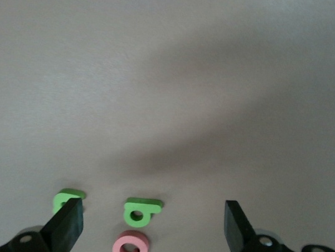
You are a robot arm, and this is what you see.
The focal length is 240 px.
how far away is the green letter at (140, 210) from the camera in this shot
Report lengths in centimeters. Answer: Approx. 21.5 cm
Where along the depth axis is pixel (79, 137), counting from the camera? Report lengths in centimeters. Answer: Approx. 20.9 cm
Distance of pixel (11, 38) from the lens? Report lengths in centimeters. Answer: Approx. 19.3 cm
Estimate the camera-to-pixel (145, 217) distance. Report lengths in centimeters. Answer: Approx. 21.7 cm
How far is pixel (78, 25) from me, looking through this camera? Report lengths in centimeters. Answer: Approx. 18.9 cm
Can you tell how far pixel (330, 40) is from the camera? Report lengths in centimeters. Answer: Approx. 18.5 cm
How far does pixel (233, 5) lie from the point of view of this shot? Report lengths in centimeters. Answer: Approx. 18.2 cm
